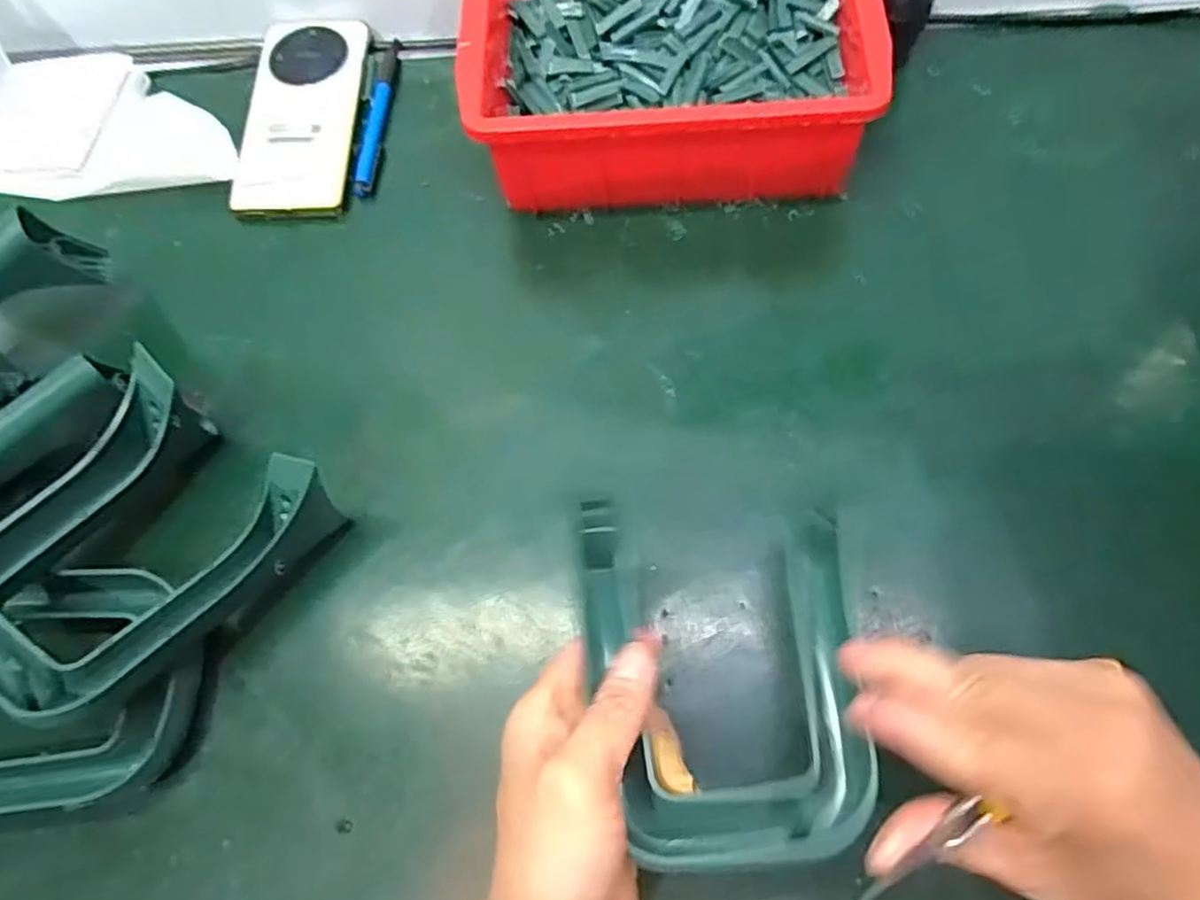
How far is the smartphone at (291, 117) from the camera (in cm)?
46.5
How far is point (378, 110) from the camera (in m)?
0.469
